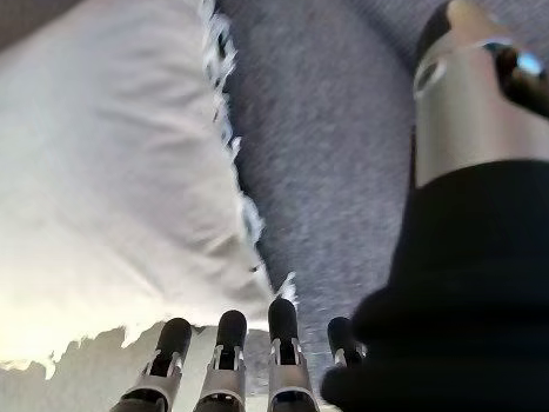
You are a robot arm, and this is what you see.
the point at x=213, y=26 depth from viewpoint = 39 cm
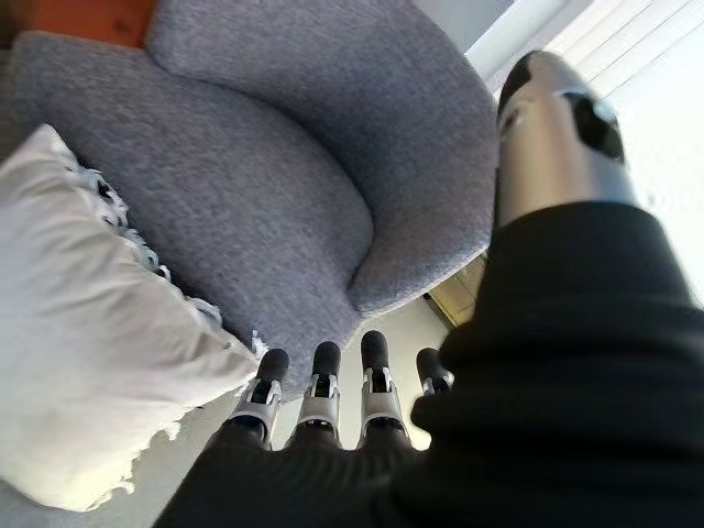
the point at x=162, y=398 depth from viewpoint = 36 cm
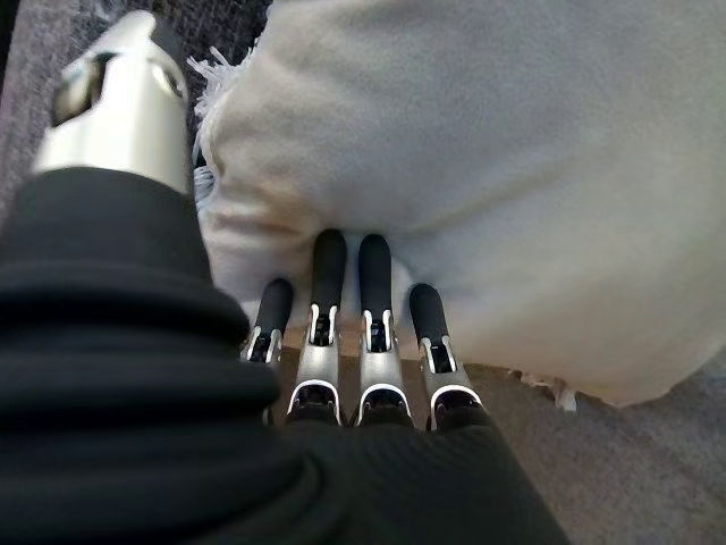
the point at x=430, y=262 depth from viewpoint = 13 cm
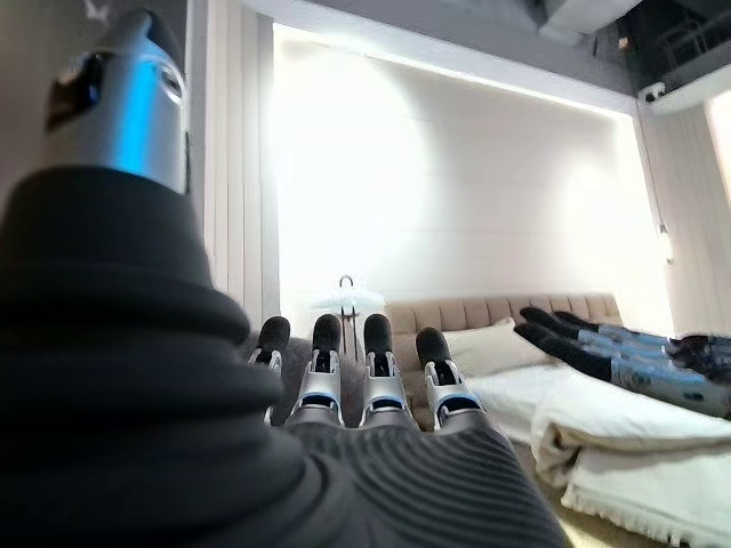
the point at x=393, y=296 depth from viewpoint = 201 cm
